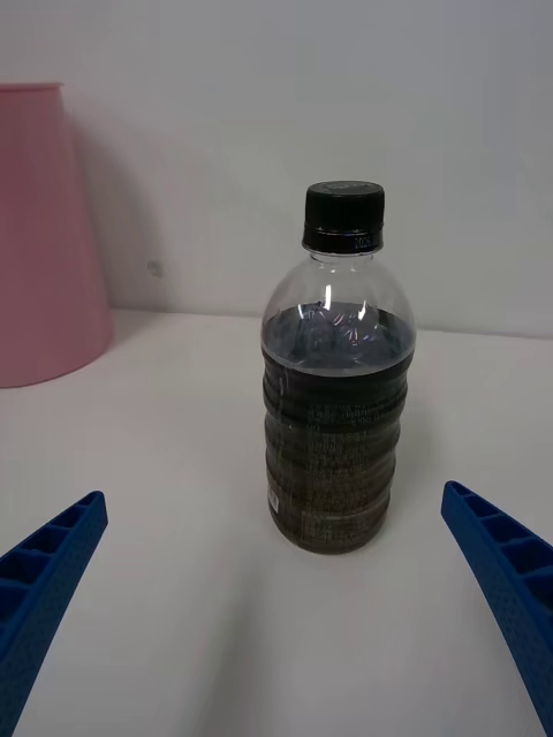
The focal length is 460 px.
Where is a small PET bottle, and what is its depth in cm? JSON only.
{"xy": [335, 380], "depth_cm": 18.3}
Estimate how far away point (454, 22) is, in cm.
33.0
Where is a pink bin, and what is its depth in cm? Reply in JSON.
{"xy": [42, 230], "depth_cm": 35.2}
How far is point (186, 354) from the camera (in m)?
0.432
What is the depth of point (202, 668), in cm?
20.0
